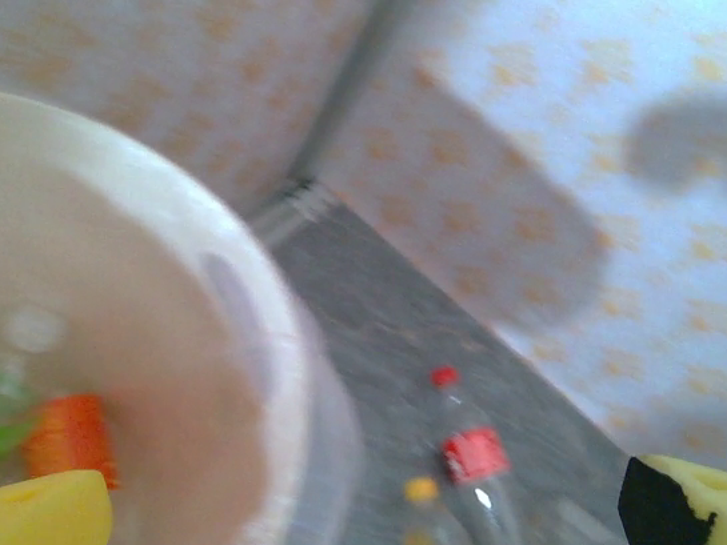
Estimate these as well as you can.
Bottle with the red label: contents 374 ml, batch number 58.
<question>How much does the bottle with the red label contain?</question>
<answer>374 ml</answer>
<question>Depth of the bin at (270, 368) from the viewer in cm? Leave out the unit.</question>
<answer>23.5</answer>
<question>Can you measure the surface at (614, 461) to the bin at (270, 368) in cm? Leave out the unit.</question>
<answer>65.6</answer>
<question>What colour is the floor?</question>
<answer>The floor is grey.</answer>
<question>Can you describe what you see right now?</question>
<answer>I see a blurry view of a large pale round container with a few items in it, two bottles on a grey floor beside it, patterned walls behind, and yellow gripper tips at the edges.</answer>
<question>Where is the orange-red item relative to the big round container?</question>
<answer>It is inside the container.</answer>
